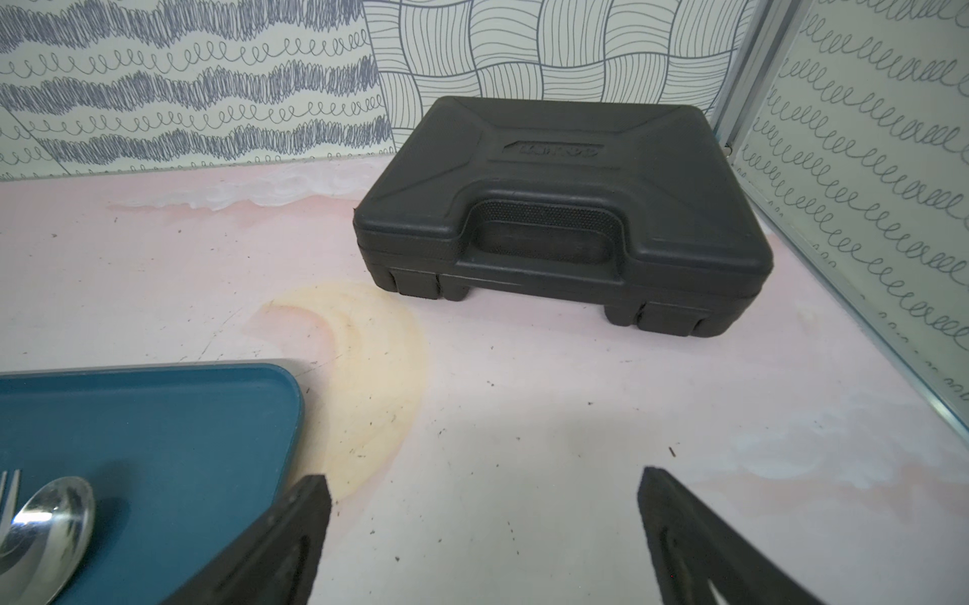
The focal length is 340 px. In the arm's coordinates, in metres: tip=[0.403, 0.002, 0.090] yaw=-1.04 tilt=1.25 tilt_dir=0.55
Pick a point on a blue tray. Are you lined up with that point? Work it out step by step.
Blue tray: pixel (179, 439)
Spot straight below the gripper: (487, 550)
Offset right in the image ≈ -0.164 m
Offset up in the image ≈ 0.044 m
Image right, in the arm's axes = (cos(yaw), sin(yaw)) = (cos(-1.04), sin(-1.04)) = (0.506, -0.862)
Image up, in the arm's axes = (-sin(yaw), cos(yaw)) = (0.862, 0.506)
Move = offset right × image right + offset up × image up = -0.164 × (0.506, -0.862) + 0.044 × (0.862, 0.506) = (-0.045, 0.164) m
New position = tip + move = (0.403, 0.002) + (-0.045, 0.164) = (0.358, 0.166) m
Length of the move = √((-0.045)² + 0.164²) = 0.170 m
Lined up (within 0.02 m)? 0.170 ≥ 0.02, so no
